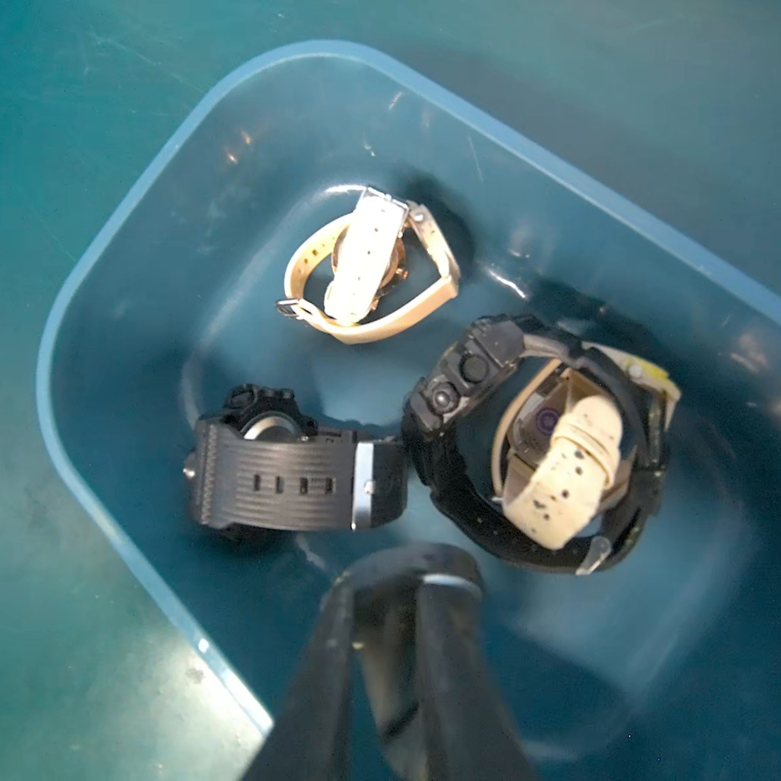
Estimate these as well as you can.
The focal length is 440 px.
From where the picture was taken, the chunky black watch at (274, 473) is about 12.8 cm away.
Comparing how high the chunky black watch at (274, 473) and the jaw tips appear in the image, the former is higher.
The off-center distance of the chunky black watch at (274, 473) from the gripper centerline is 3.4 cm to the left.
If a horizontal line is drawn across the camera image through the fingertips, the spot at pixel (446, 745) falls below it.
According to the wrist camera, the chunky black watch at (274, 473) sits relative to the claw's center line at 0.7 cm up.
